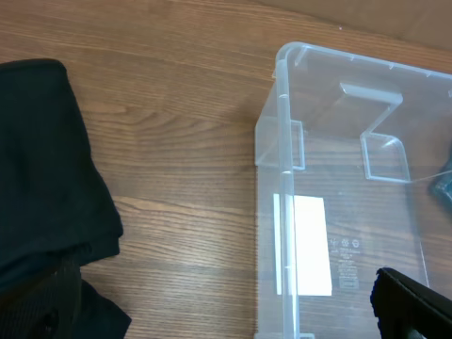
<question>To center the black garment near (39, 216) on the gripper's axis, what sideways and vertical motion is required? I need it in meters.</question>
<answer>left: 0.177 and down: 0.093</answer>
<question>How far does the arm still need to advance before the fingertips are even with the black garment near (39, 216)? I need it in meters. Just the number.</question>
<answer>0.168</answer>
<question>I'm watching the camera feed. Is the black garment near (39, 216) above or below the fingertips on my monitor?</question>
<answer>above</answer>
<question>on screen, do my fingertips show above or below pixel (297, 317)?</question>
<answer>above</answer>
